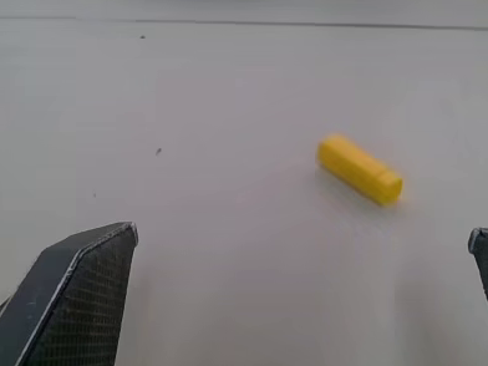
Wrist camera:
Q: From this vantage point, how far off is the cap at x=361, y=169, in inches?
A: ~6.7 inches.
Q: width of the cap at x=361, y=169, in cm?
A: ~1.3 centimeters.
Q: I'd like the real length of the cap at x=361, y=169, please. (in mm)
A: ~36 millimeters.
